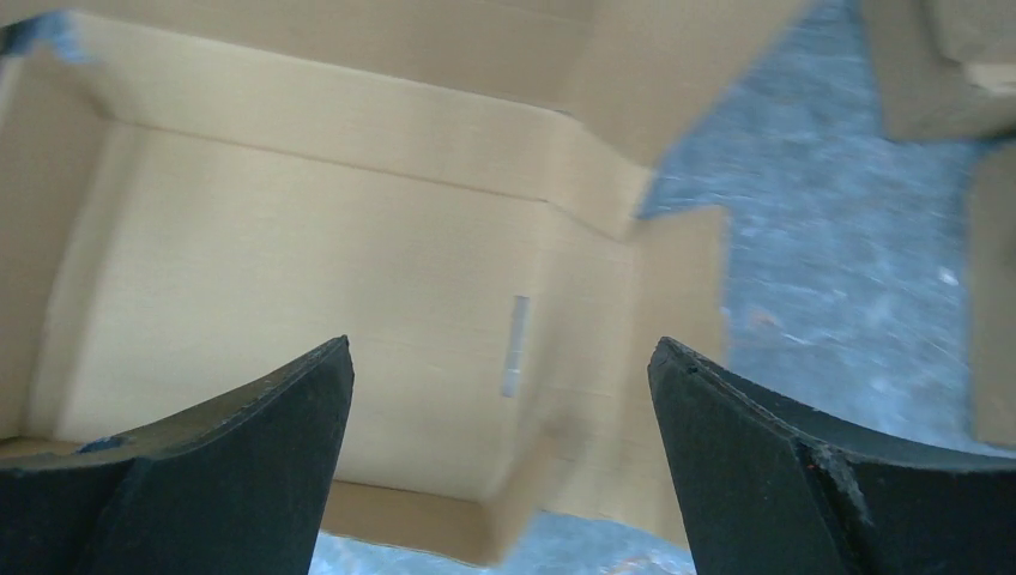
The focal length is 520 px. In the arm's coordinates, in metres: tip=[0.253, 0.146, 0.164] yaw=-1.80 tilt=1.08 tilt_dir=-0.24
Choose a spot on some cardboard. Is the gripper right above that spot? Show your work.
Cardboard: at (992, 188)
Spot straight below the gripper: (496, 369)
Offset right in the picture ≈ 0.304 m
Offset up in the picture ≈ 0.110 m
Picture right, in the arm's axes = (cos(yaw), sin(yaw)) = (cos(-1.80), sin(-1.80)) = (-0.227, -0.974)
Picture up, in the arm's axes = (-sin(yaw), cos(yaw)) = (0.974, -0.227)
Move = offset right × picture right + offset up × picture up = 0.304 × (-0.227, -0.974) + 0.110 × (0.974, -0.227) = (0.038, -0.321) m
Goal = tip + move = (0.253, 0.146) + (0.038, -0.321) = (0.291, -0.175) m
Length of the move = √(0.038² + (-0.321)²) = 0.323 m
Lined up (within 0.02 m)? 0.323 ≥ 0.02, so no
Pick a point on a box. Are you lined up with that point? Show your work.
Box: at (312, 170)
Spot straight below the gripper: (496, 369)
Offset right in the picture ≈ -0.115 m
Offset up in the picture ≈ 0.121 m
Picture right, in the arm's axes = (cos(yaw), sin(yaw)) = (cos(-1.80), sin(-1.80)) = (-0.227, -0.974)
Picture up, in the arm's axes = (-sin(yaw), cos(yaw)) = (0.974, -0.227)
Move = offset right × picture right + offset up × picture up = -0.115 × (-0.227, -0.974) + 0.121 × (0.974, -0.227) = (0.144, 0.085) m
Goal = tip + move = (0.253, 0.146) + (0.144, 0.085) = (0.397, 0.231) m
Length of the move = √(0.144² + 0.085²) = 0.167 m
Lined up (within 0.02 m)? 0.167 ≥ 0.02, so no
